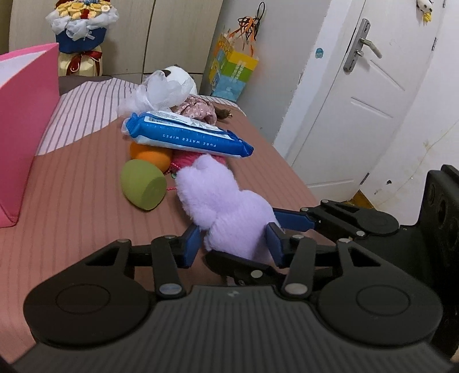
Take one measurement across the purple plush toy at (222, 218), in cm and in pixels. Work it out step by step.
Actual span ≈ 5.4 cm
Edges: (203, 242), (247, 190)
Span in pixels = √((247 − 203)² + (242 − 190)²) = 68 px
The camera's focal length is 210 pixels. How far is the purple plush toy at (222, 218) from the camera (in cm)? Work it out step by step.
Distance = focal length × actual span / span in pixels = 210 × 5.4 / 68 = 16.7 cm
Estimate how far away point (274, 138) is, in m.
0.704
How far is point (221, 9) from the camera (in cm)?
87.3
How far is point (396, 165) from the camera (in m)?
1.091
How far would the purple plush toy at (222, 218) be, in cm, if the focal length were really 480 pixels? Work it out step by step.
Distance = focal length × actual span / span in pixels = 480 × 5.4 / 68 = 38.1 cm
